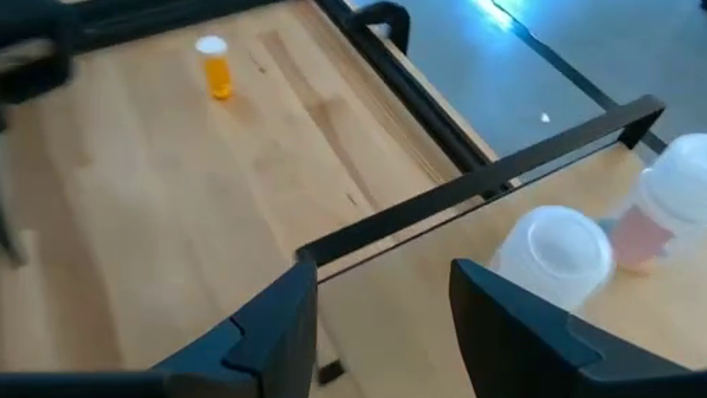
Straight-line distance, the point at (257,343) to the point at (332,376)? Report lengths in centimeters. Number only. 26.7
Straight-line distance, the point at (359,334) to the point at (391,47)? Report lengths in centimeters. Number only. 39.6
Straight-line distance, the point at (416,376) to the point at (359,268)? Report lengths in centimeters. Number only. 5.1
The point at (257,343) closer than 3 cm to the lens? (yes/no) no
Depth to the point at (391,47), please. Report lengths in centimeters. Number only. 50.8
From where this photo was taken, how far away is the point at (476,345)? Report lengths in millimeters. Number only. 90
